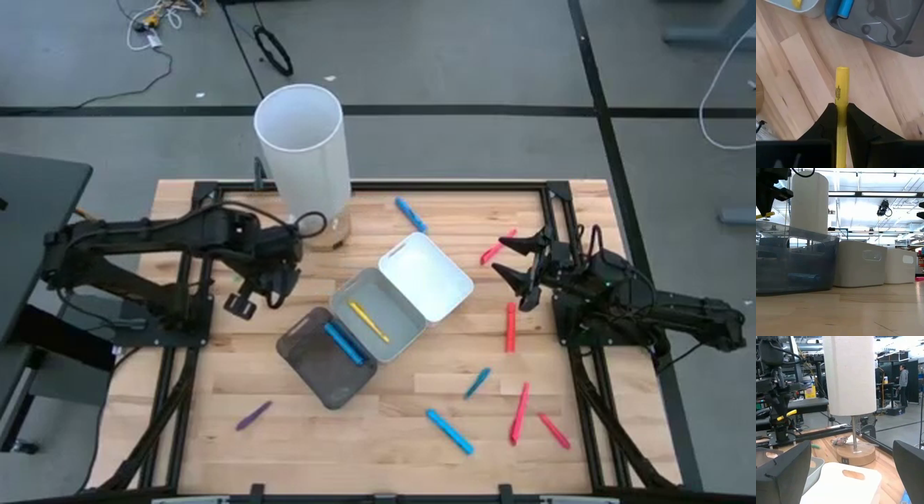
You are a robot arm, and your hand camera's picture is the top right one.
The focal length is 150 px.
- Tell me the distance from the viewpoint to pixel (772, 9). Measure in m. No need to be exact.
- It's 0.26 meters away.
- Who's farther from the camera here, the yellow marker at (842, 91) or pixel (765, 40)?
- I think pixel (765, 40).
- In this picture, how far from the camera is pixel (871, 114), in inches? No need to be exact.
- Approximately 12 inches.
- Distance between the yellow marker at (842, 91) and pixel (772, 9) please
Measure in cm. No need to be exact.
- 24 centimeters
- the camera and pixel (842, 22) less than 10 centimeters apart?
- No
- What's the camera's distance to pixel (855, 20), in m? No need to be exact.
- 0.26 meters, roughly.
